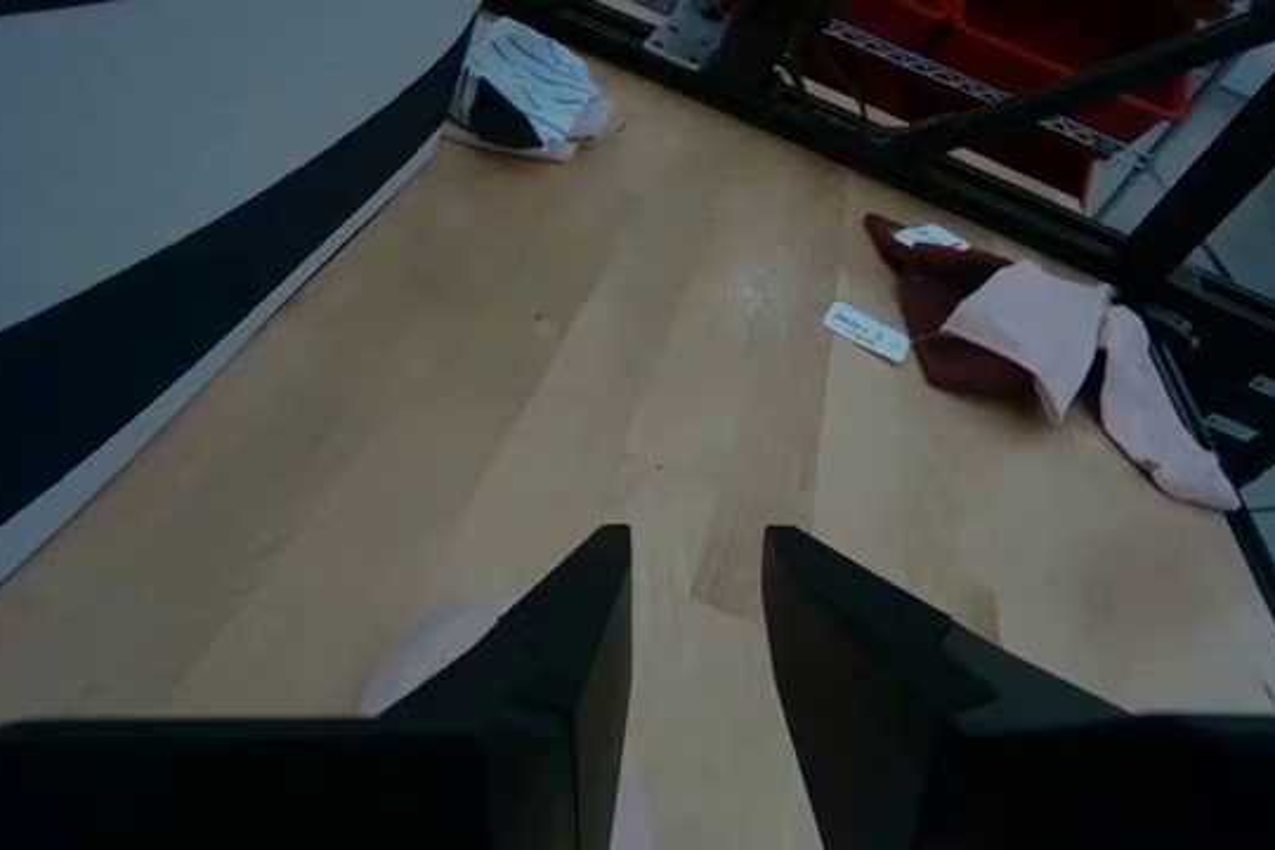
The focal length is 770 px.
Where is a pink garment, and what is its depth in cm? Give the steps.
Pixel: (1042, 319)
Edges: (988, 280), (1218, 465)
Size in pixels = sqrt((1218 - 988)^2 + (465 - 280)^2) = 295 px
Real size: about 17.3 cm
Depth = focal length * real size / size in pixels = 770 * 17.3 / 295 = 45.2 cm
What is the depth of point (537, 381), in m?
0.33
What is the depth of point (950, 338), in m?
0.44
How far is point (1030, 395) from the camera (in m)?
0.45
